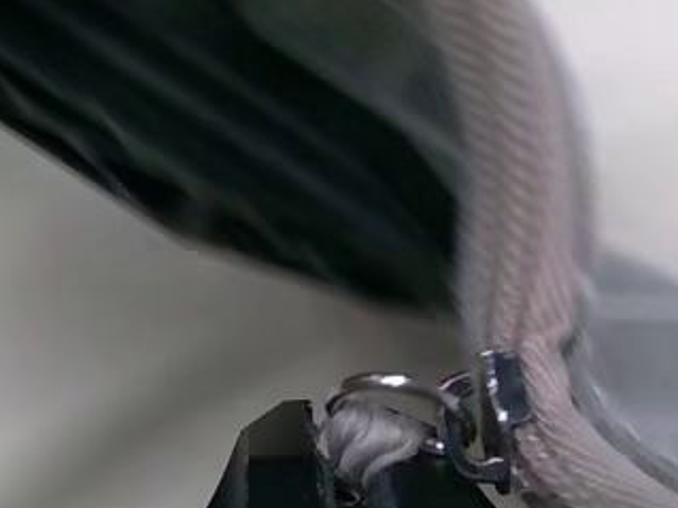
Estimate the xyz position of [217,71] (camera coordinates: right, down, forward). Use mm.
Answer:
(-13, -19, 90)

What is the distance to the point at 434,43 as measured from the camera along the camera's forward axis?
0.08 m

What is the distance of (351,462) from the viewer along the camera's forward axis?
7.8 cm

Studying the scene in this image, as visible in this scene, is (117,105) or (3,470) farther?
(3,470)

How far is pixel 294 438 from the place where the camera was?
0.08m

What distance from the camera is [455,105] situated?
8.1 cm

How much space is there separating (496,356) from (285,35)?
39 mm

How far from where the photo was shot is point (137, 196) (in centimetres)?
9.6

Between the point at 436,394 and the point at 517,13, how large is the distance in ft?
0.12

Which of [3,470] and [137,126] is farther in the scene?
[3,470]

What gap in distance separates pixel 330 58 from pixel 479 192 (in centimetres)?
2.0

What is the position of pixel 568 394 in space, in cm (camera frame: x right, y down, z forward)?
(2.1, 1.3, 8.0)

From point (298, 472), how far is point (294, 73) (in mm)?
38

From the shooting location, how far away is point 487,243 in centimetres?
7.9

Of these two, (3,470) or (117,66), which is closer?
(117,66)

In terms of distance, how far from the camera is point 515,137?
0.08 meters

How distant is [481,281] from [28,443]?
0.306 ft

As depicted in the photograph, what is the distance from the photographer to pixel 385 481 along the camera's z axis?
73 millimetres

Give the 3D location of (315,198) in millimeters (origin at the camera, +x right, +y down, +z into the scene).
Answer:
(-2, -5, 86)

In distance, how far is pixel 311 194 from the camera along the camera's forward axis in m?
0.09
